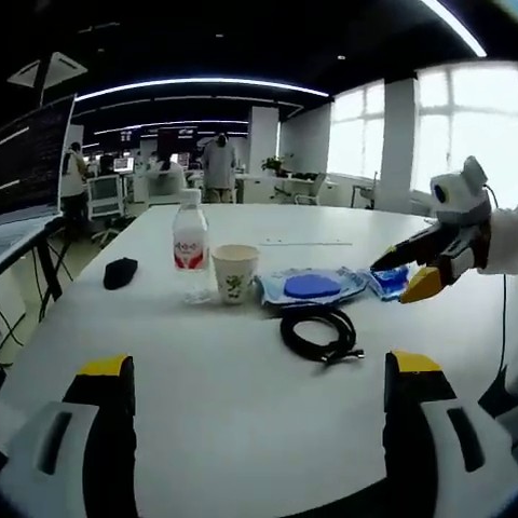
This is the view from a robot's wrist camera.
The paper cup at (235, 261) — real length? Around 9.5 cm.
width of the paper cup at (235, 261)? Around 5.7 cm.
Checking: how far is the paper cup at (235, 261) from the bottle at (190, 250)? Around 6.7 cm.
Where along the depth axis is the paper cup at (235, 261), counting from the camera? Around 32.4 cm.
